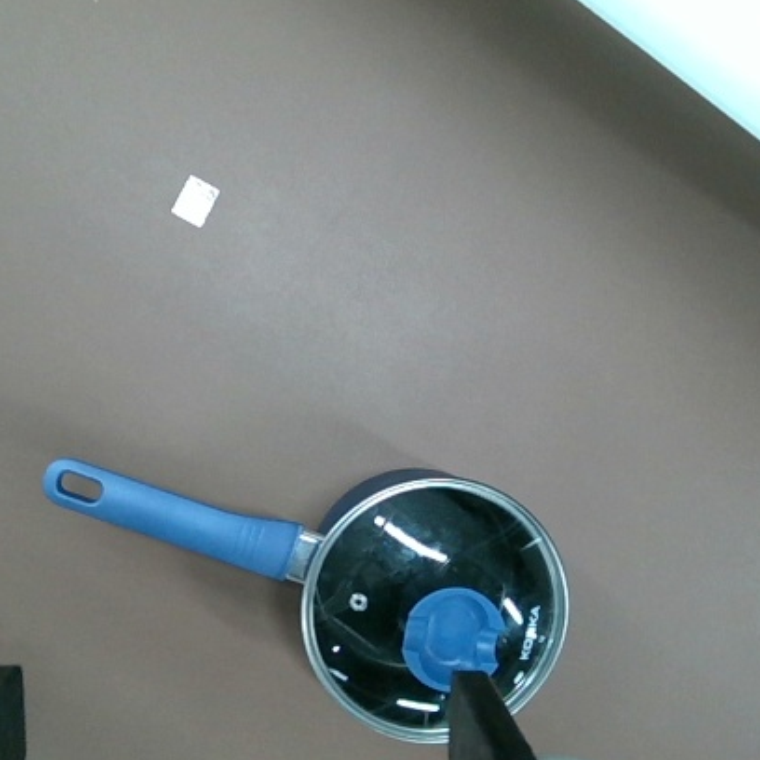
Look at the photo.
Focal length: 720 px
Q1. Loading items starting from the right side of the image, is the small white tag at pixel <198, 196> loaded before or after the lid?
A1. after

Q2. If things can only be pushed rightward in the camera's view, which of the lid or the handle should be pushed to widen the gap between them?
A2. the lid

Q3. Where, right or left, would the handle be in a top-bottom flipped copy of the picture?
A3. left

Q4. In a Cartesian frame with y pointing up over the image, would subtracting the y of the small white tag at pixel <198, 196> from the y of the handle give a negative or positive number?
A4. negative

